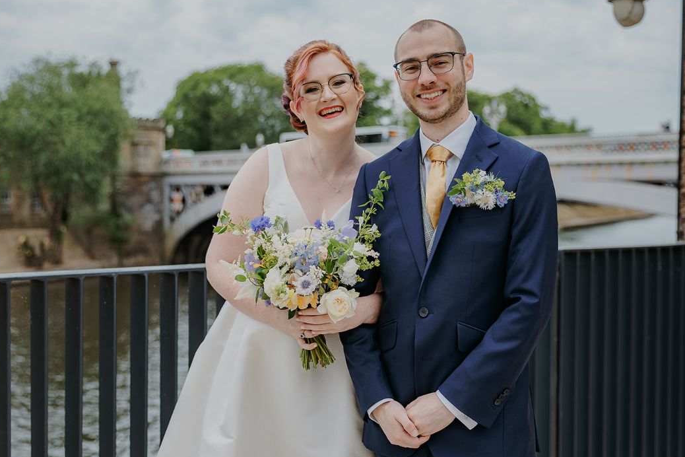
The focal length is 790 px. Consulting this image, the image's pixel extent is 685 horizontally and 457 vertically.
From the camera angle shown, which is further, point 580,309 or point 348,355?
point 580,309

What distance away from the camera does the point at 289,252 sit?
1.89m

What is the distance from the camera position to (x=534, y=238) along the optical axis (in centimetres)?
192

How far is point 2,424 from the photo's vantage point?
2538 mm

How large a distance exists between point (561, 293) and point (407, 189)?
1662 mm

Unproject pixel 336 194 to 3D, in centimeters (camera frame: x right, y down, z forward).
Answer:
(-2, -10, 237)

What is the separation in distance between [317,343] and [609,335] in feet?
6.69

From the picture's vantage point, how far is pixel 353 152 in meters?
2.45

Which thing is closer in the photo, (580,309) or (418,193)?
(418,193)

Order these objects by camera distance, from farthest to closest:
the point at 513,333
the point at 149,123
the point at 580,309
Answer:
1. the point at 149,123
2. the point at 580,309
3. the point at 513,333

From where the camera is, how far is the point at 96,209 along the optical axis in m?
28.3

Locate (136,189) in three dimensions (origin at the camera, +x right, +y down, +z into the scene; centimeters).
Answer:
(-856, -161, 3285)

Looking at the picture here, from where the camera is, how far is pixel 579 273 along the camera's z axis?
3.54 metres

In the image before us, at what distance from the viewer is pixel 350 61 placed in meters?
2.29

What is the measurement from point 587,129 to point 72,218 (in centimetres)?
4712

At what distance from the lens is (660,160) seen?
20860 mm

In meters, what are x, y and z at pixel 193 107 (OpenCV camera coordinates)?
(-8.21, -6.68, 43.55)

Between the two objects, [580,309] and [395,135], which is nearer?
[580,309]

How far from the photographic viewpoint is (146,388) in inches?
108

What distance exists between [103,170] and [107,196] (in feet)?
9.69

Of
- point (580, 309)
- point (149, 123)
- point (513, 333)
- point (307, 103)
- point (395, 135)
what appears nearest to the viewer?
point (513, 333)

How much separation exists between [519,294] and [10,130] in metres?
25.6

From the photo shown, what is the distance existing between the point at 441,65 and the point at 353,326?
0.69m
